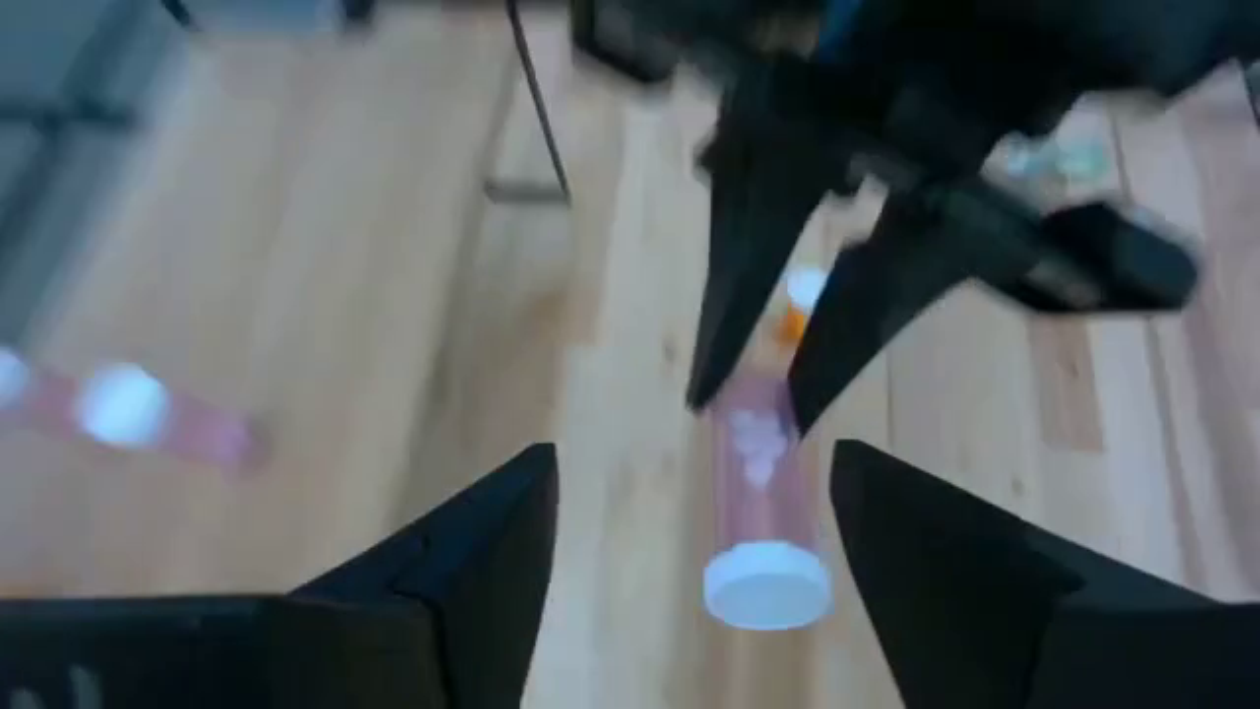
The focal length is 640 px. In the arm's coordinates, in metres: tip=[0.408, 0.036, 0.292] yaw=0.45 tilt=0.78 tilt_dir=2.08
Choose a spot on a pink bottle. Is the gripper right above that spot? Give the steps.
Pink bottle: pixel (768, 578)
Where the gripper would land: (684, 598)
Error right in the picture ≈ 0.016 m
Error up in the picture ≈ -0.013 m (measured parallel to the ground, though from here the point appears above the landing spot)
Picture right, in the arm's axes = (cos(yaw), sin(yaw)) = (cos(0.45), sin(0.45)) = (0.900, 0.435)
Picture up, in the arm's axes = (-sin(yaw), cos(yaw)) = (-0.435, 0.900)
Move = error right * picture right + error up * picture up = 0.016 * (0.900, 0.435) + (-0.013) * (-0.435, 0.900) = (0.020, -0.005) m
Target = tip + move = (0.408, 0.036) + (0.020, -0.005) = (0.428, 0.031) m
Length of the move = sqrt(0.020^2 + (-0.005)^2) = 0.021 m
Lined up (within 0.02 m)? 0.021 >= 0.02, so no
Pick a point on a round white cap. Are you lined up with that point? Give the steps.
Round white cap: pixel (125, 400)
Where the gripper would land: (684, 598)
Error right in the picture ≈ -0.195 m
Error up in the picture ≈ 0.051 m
Picture right, in the arm's axes = (cos(yaw), sin(yaw)) = (cos(0.45), sin(0.45)) = (0.900, 0.435)
Picture up, in the arm's axes = (-sin(yaw), cos(yaw)) = (-0.435, 0.900)
Move = error right * picture right + error up * picture up = -0.195 * (0.900, 0.435) + 0.051 * (-0.435, 0.900) = (-0.198, -0.039) m
Target = tip + move = (0.408, 0.036) + (-0.198, -0.039) = (0.210, -0.003) m
Length of the move = sqrt((-0.198)^2 + (-0.039)^2) = 0.202 m
Lined up (within 0.02 m)? 0.202 >= 0.02, so no
